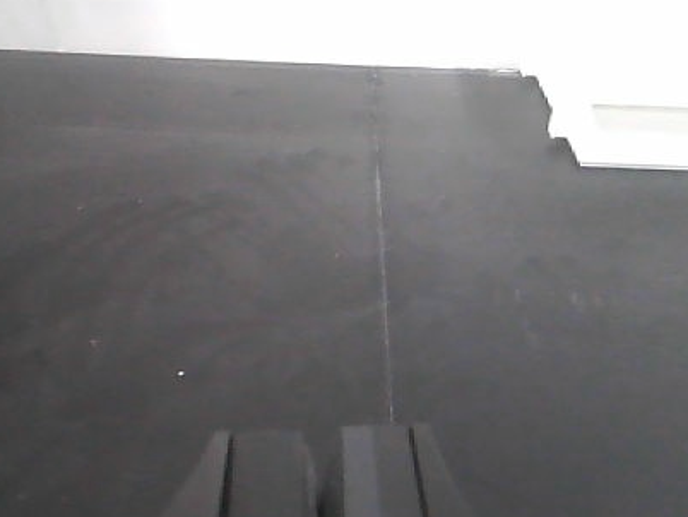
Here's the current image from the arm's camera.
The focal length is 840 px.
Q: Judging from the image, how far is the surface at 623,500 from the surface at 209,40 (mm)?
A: Roughly 567 mm
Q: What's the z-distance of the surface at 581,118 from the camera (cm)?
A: Roughly 57.2 cm
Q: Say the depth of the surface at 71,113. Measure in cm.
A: Roughly 62.5 cm
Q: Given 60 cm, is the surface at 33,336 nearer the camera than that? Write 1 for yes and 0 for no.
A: 1
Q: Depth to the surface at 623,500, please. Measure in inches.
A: Roughly 12.6 in
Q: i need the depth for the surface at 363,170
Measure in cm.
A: Roughly 56.2 cm
